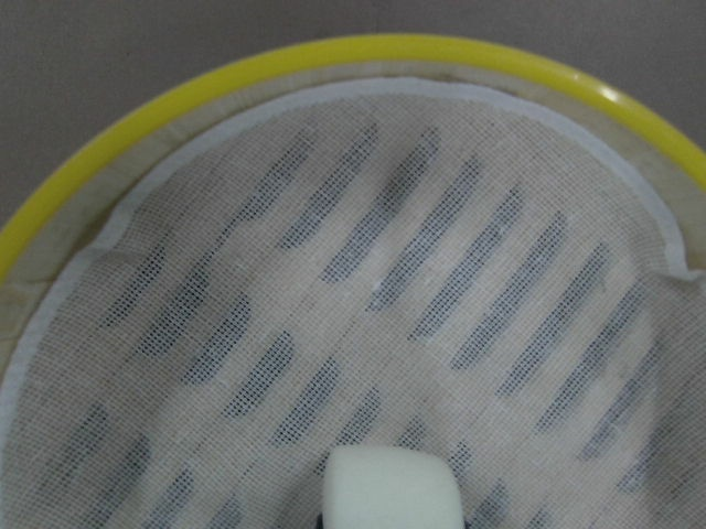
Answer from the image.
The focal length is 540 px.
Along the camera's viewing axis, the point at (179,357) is 0.155 meters out.
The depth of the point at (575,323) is 0.165 meters.
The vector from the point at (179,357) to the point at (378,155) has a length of 0.082 meters.
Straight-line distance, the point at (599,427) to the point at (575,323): 0.033 meters.
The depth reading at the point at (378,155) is 0.157 meters.
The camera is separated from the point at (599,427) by 0.165 meters.
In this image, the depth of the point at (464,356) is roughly 0.162 meters.
